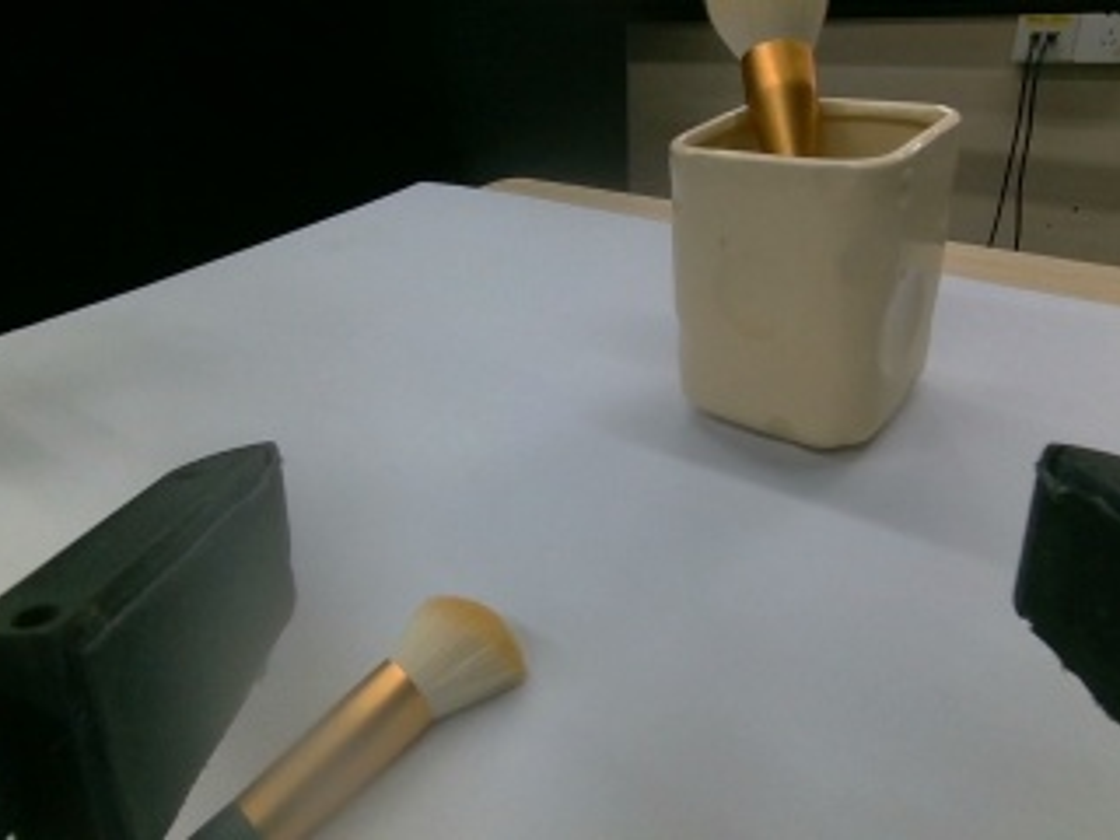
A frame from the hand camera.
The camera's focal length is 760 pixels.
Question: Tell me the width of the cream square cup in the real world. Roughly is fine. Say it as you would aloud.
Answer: four inches

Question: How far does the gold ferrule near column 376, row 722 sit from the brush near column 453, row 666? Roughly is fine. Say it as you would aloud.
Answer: one inch

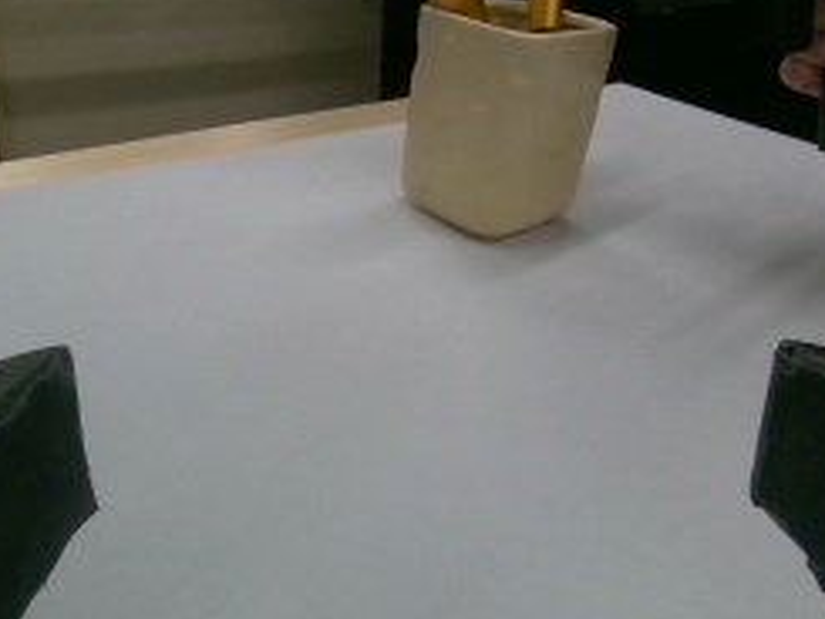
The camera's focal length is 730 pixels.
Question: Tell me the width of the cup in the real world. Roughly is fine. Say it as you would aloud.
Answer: four inches

